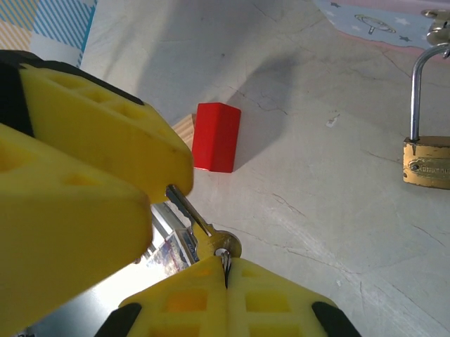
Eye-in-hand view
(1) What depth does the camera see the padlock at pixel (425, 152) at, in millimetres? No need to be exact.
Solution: About 144 mm.
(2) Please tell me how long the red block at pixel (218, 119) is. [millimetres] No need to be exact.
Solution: 58 mm or so.
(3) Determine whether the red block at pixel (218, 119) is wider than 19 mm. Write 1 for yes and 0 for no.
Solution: 1
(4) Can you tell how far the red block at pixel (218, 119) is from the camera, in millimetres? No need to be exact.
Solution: Depth: 237 mm.
